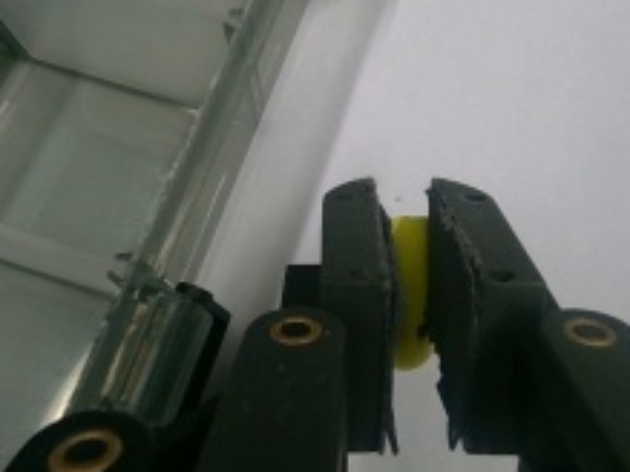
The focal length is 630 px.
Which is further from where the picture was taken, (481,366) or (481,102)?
(481,102)

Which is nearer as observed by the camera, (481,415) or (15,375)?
(481,415)

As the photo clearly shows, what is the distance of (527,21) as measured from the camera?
0.162 metres

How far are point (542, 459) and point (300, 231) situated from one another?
8.7 cm

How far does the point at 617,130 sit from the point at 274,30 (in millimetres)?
89

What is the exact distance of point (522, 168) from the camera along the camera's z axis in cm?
15.0

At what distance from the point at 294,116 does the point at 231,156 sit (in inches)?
1.09

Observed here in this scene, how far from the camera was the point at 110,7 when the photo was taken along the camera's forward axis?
12.3 cm

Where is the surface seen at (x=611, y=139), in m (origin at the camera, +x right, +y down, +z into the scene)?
(0.075, -0.024, 0.152)

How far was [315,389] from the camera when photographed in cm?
6.3

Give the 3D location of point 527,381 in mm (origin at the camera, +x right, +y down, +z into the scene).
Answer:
(25, 17, 72)

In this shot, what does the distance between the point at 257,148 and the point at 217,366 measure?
53 mm

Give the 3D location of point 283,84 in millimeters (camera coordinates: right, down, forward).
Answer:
(-8, -39, 158)

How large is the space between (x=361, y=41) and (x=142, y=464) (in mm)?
129

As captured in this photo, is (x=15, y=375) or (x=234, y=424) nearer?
(x=234, y=424)

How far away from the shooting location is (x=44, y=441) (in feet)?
0.194

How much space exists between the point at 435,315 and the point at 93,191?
0.094m

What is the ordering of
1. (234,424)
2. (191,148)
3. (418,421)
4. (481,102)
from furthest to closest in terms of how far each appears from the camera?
(481,102)
(418,421)
(191,148)
(234,424)

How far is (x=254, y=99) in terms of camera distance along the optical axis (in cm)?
13.9

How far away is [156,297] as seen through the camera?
0.107m

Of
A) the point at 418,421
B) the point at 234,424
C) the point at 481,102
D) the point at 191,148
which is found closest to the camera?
the point at 234,424

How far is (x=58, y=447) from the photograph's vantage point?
0.059 metres

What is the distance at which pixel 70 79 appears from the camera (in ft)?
0.514
